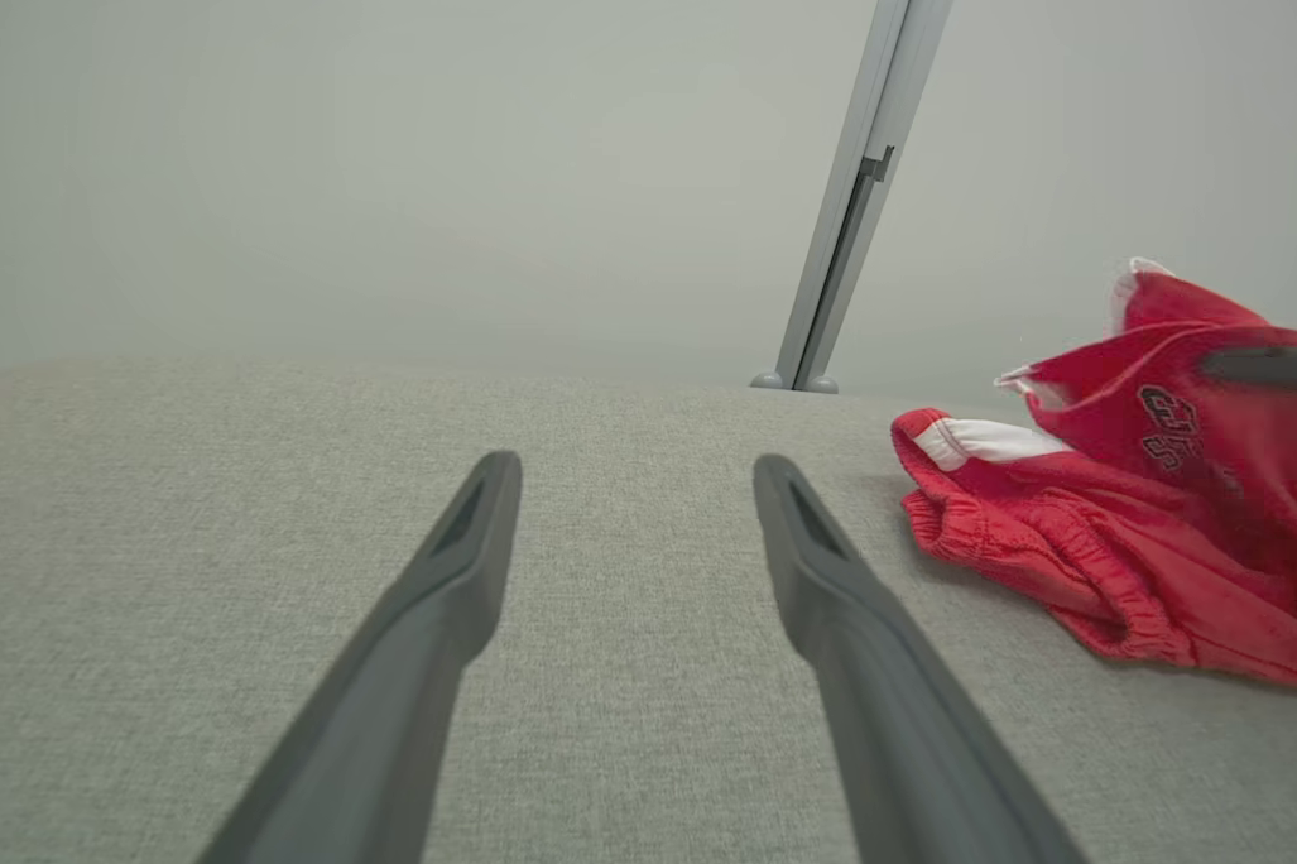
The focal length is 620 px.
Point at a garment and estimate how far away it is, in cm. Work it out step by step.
Location: (1221, 522)
Edge pixels: (1087, 645), (1271, 326)
Span in pixels = sqrt((1271 - 1087)**2 + (645 - 326)**2) = 368 px
Physical span ~ 14.7 cm
Depth = focal length * physical span / span in pixels = 620 * 14.7 / 368 = 24.8 cm
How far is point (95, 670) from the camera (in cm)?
18.3
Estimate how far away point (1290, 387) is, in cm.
22.7
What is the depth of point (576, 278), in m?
0.653
